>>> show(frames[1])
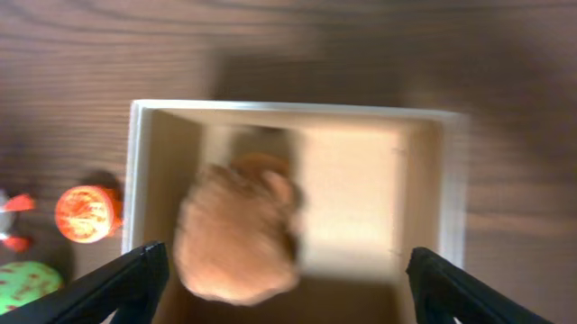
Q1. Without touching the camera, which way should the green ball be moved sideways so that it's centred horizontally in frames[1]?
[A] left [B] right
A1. [B]

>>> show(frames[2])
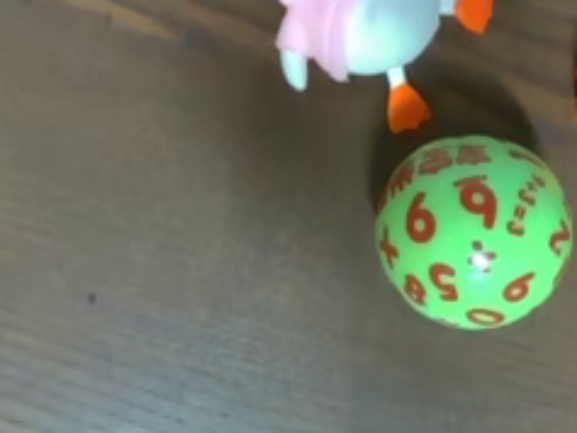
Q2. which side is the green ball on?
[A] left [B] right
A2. [B]

